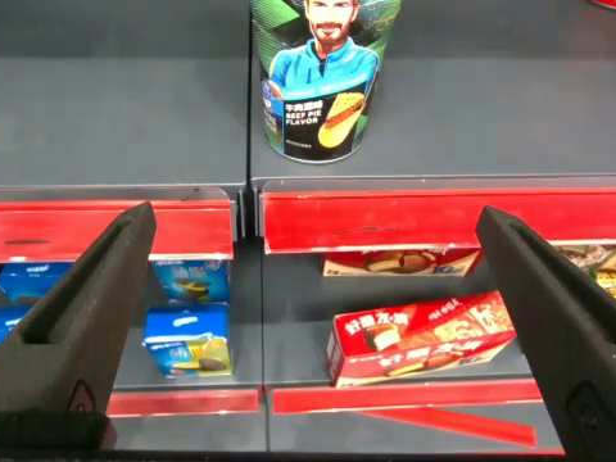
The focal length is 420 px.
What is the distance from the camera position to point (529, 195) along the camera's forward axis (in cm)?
26.0

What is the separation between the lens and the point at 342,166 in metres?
0.258

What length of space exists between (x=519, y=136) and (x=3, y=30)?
40.8 cm

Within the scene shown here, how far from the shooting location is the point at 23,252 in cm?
25.0

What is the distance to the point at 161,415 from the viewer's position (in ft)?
1.844

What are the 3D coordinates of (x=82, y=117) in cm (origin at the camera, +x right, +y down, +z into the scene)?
(-15.3, -7.7, 27.7)

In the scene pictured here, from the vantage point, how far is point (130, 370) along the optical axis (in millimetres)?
539

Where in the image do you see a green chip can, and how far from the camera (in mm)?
[324,69], 214 mm

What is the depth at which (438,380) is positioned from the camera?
0.572m

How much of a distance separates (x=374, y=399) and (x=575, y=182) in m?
0.407

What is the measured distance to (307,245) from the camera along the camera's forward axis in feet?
0.852

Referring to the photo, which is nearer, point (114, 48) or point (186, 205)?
point (186, 205)

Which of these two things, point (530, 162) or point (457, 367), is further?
point (457, 367)

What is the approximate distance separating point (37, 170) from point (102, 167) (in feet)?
0.128

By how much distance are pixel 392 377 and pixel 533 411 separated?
1.460ft

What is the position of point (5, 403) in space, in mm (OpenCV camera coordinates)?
(-47, 27, 62)

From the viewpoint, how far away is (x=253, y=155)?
0.263m

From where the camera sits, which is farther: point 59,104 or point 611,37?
point 611,37
